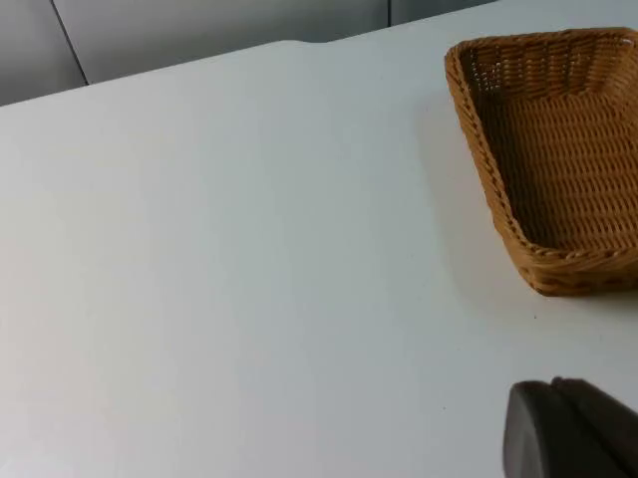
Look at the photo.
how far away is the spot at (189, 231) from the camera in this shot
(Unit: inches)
22.0 in
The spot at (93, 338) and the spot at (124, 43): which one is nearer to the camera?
the spot at (93, 338)
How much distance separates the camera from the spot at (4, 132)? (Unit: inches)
27.0 in
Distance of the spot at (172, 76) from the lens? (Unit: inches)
28.9 in
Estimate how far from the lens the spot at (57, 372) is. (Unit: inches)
18.6 in
